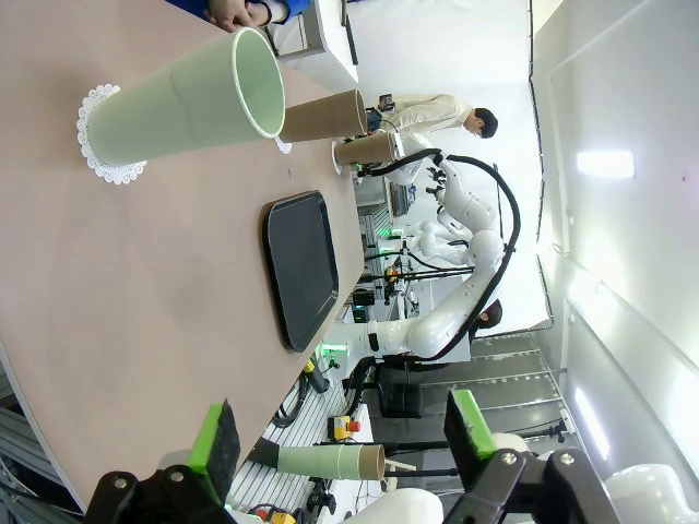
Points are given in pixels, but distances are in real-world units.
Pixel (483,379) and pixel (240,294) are 4.6 metres apart.
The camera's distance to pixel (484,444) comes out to 0.1 metres.
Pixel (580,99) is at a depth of 2.7 metres.
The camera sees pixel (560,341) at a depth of 4.2 metres.
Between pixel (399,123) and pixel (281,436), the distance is 2.2 metres.
